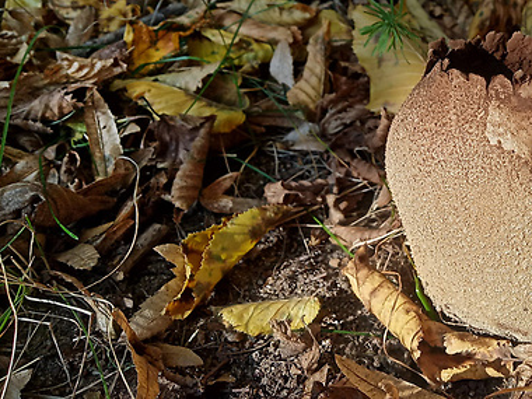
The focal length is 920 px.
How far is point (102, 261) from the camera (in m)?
0.405
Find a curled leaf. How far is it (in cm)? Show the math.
Pixel: (221, 252)
Endpoints: (165, 308), (283, 205)
Apparent size = √((283 − 165)² + (308 − 205)²) = 157 px
True size ≈ 6.7 cm
Depth = focal length × true size / apparent size = 920 × 6.7 / 157 = 39.3 cm
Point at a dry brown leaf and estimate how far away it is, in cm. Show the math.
Pixel: (426, 332)
Endpoints: (343, 270), (507, 375)
Apparent size = √((507 − 343)² + (375 − 270)²) = 195 px
True size ≈ 7.6 cm
Depth = focal length × true size / apparent size = 920 × 7.6 / 195 = 35.9 cm
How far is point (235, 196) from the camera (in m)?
0.434
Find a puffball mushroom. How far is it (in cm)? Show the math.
Pixel: (529, 181)
Endpoints: (529, 38), (529, 340)
Apparent size = 340 − 38 = 302 px
True size ≈ 10.8 cm
Depth = focal length × true size / apparent size = 920 × 10.8 / 302 = 32.9 cm
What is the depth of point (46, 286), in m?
0.388
